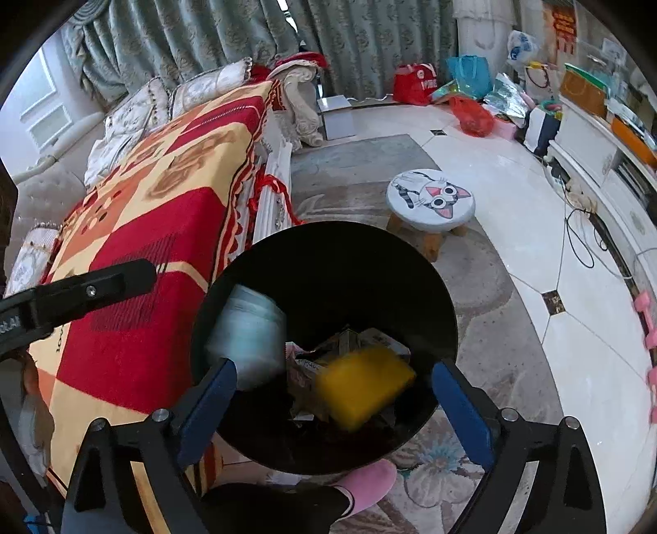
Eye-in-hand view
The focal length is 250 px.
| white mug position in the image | Not in the image. |
| front-most of the surface at (485, 283), the black round trash bin @ (312, 247) | The black round trash bin @ (312, 247). |
| line length the surface at (326, 158) to the pink slipper @ (366, 479) | 1273 mm. |
| far object the surface at (416, 162) vs the yellow sponge @ (364, 384) | The surface at (416, 162). |
| the surface at (127, 407) vs the surface at (483, 221) nearer | The surface at (127, 407). |
